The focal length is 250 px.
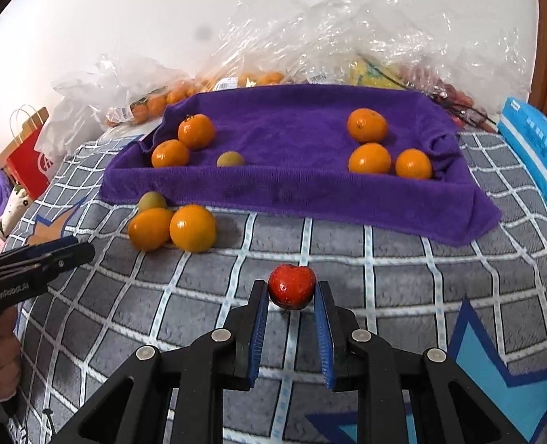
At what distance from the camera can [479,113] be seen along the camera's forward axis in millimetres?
242

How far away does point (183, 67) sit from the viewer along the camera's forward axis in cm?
44.5

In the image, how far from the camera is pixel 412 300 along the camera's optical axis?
123 millimetres

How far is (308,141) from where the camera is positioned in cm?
25.3

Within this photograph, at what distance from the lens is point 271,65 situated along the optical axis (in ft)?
1.177

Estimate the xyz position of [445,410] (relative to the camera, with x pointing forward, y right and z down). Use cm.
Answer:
(3.8, 4.3, 4.9)

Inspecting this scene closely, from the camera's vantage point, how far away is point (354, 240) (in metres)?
0.162

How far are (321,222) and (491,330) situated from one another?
14.0 cm

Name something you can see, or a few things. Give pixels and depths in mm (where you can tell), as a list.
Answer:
- small red fruit (291, 285): 112 mm
- small yellow-green fruit (229, 159): 213 mm
- red paper bag (28, 160)
- purple towel (295, 140): 258 mm
- checked cloth (367, 273): 143 mm

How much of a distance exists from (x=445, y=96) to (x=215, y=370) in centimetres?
39.8

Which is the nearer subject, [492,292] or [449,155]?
[492,292]

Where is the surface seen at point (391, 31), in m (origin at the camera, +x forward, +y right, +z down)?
(0.239, 0.156, -0.266)

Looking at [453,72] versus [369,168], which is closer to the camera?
[369,168]

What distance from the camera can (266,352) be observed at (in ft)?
0.394

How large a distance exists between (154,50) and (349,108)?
46.0 cm

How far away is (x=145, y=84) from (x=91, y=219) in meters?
0.254

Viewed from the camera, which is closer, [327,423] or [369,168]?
[327,423]

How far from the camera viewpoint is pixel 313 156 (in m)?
0.231
